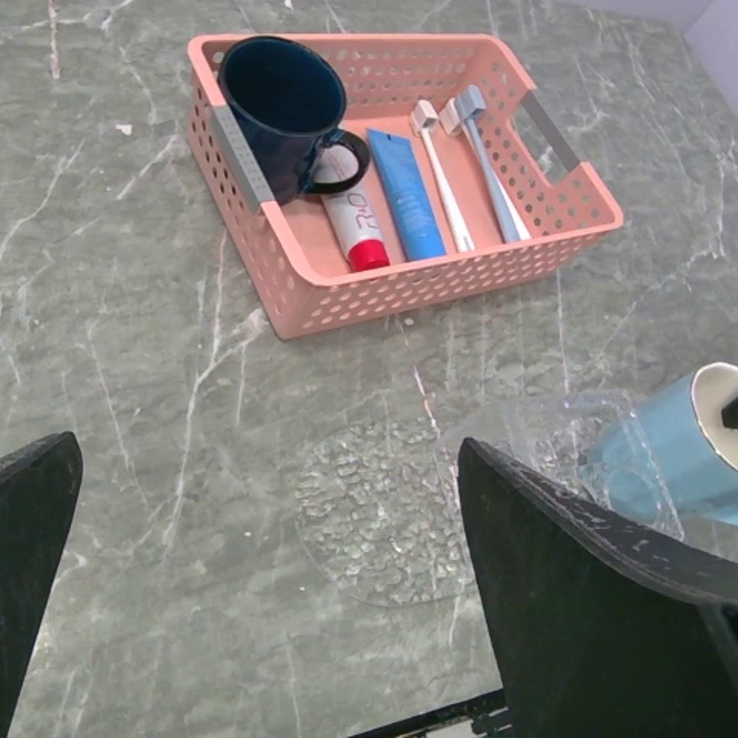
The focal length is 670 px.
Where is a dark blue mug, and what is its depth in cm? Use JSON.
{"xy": [283, 91], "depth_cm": 48.8}
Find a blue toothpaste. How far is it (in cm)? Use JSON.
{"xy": [392, 149], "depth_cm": 56.3}
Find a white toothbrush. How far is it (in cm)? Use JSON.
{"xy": [423, 119], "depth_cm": 59.0}
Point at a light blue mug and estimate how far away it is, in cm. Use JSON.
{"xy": [728, 468], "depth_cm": 37.5}
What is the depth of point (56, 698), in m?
0.323
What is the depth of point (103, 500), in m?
0.373
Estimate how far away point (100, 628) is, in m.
0.343
